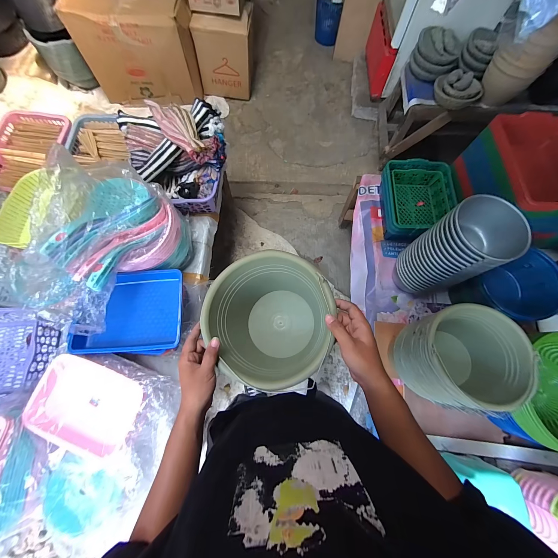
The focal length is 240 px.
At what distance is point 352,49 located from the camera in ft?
5.964

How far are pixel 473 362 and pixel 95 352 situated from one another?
44.42 inches

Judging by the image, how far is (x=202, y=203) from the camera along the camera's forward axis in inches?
39.51

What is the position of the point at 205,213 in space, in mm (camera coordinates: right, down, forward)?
(-327, -292, 1080)

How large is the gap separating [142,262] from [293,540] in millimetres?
771

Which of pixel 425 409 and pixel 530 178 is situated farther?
pixel 530 178

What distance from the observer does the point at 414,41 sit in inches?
50.94

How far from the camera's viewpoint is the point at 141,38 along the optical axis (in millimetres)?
1348

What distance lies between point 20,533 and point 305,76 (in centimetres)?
309.4

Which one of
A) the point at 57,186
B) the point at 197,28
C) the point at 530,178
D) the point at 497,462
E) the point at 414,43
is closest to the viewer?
the point at 57,186

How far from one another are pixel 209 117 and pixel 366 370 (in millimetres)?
1058

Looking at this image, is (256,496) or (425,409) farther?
(425,409)

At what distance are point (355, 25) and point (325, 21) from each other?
0.841 ft

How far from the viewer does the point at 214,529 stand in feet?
0.794

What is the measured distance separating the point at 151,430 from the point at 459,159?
1498mm

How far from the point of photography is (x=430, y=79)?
1356 millimetres

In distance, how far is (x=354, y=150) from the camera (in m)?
1.749

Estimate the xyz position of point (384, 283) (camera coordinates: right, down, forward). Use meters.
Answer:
(0.450, 0.020, 1.036)

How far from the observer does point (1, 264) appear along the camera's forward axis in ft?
2.821

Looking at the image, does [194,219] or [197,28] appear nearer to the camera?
[194,219]

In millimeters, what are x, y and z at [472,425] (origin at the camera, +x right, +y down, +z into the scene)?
(669, 508, 843)

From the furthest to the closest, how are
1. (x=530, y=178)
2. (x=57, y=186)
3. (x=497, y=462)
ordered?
(x=530, y=178)
(x=497, y=462)
(x=57, y=186)

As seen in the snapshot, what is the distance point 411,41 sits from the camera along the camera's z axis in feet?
4.319
